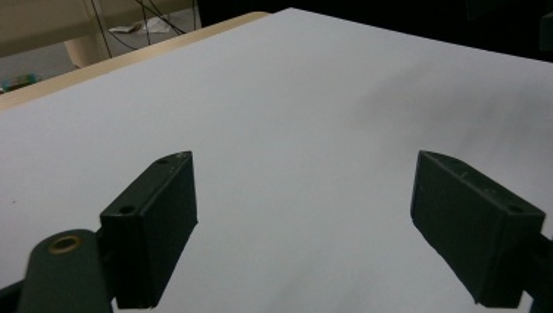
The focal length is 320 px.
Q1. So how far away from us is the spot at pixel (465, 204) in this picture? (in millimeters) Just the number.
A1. 78

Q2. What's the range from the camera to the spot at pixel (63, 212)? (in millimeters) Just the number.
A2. 240

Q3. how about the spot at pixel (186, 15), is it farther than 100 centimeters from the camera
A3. Yes

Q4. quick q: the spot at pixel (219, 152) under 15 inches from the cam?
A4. Yes

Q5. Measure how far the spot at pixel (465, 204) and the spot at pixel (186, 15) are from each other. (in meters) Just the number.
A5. 2.099

